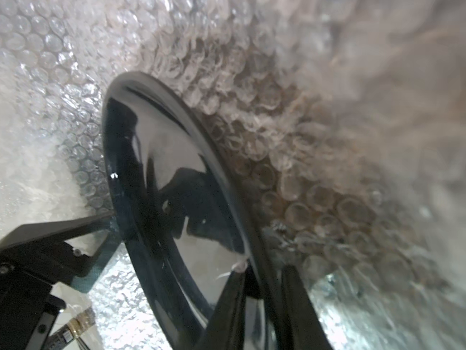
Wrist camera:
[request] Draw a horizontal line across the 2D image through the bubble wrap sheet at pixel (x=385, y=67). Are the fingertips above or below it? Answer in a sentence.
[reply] The fingertips appear below the bubble wrap sheet at pixel (x=385, y=67) in the 2D image.
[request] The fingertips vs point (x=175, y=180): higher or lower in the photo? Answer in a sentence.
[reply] The fingertips are lower in the photo.
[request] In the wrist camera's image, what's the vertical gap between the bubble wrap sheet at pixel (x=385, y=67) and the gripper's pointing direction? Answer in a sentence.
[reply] That's 76 mm up, gripper frame.
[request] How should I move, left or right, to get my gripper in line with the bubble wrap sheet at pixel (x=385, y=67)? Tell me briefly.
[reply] Right, as far as I can tell.
